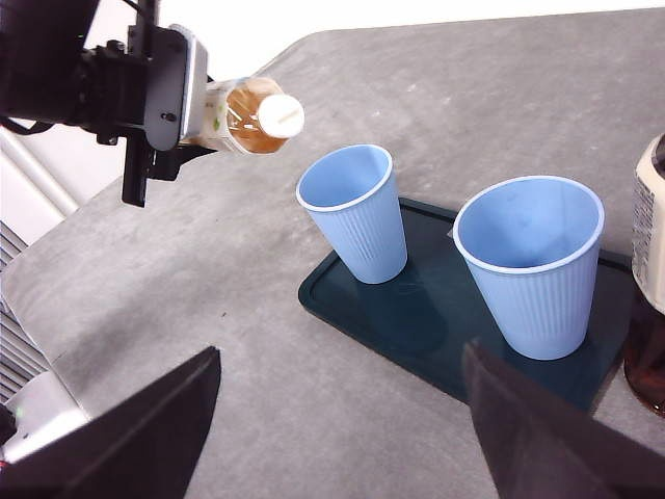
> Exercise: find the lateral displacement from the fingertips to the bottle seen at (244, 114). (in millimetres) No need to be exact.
61 millimeters to the left
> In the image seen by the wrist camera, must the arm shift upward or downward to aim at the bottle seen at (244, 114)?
up
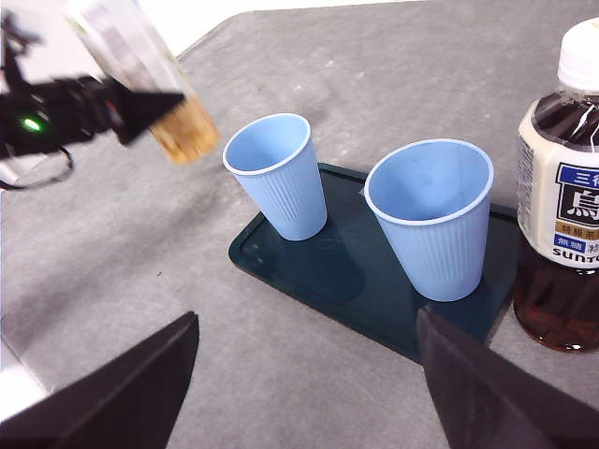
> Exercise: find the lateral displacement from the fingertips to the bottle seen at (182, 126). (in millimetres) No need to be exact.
118 millimeters to the left
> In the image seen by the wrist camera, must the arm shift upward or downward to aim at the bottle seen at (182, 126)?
up
